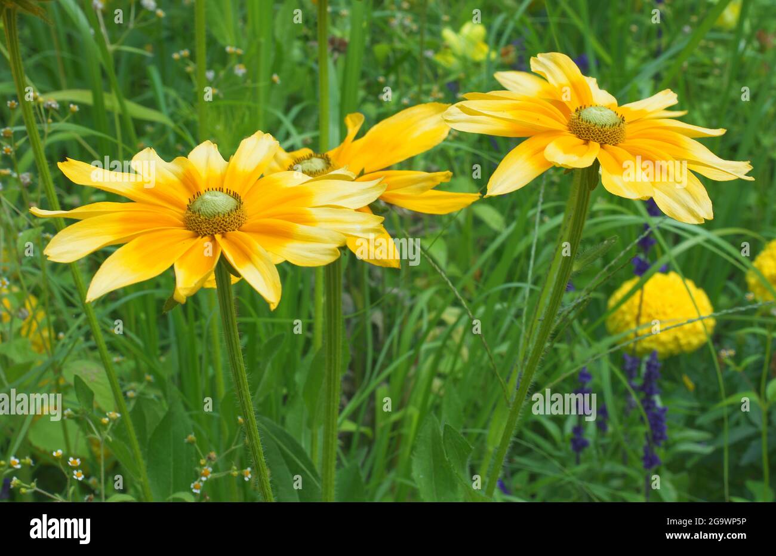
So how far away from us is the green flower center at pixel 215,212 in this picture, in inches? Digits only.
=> 16.8
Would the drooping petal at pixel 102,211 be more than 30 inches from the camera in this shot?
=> no
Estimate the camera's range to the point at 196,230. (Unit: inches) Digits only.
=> 16.9
